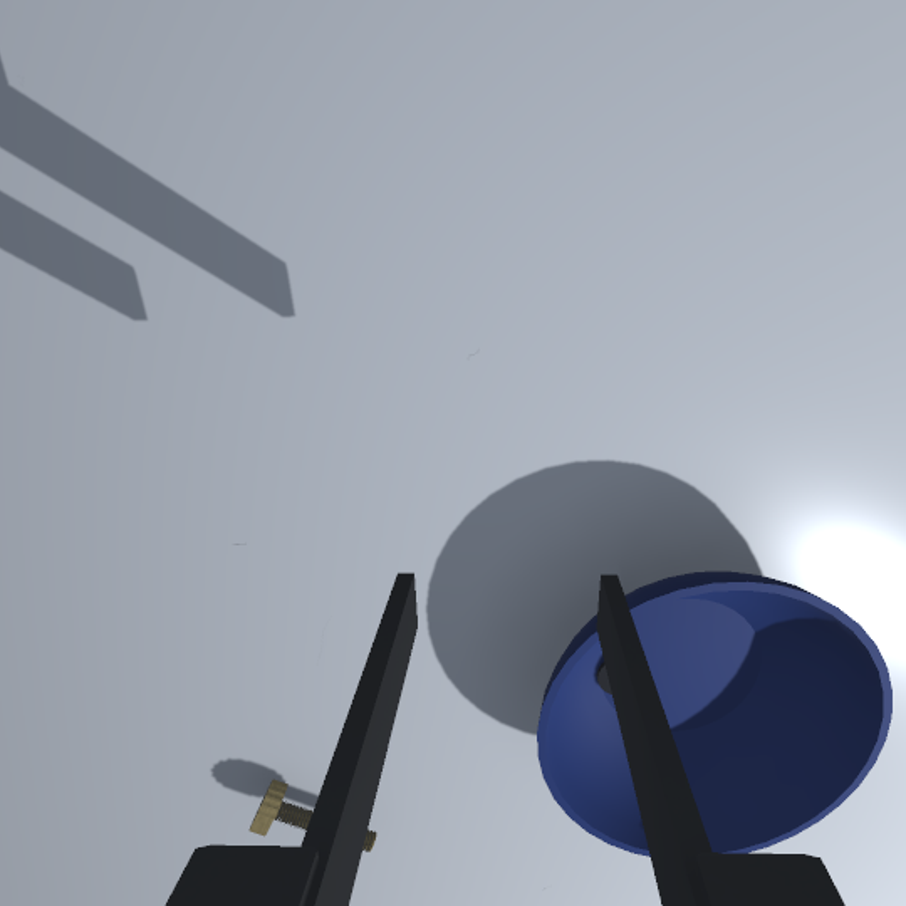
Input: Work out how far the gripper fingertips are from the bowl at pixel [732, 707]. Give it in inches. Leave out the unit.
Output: 6.2
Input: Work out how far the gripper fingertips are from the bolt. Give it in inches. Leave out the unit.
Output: 7.3
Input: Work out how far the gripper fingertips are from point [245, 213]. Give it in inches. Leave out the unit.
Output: 5.5
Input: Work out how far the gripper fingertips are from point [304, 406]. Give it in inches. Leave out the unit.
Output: 4.1
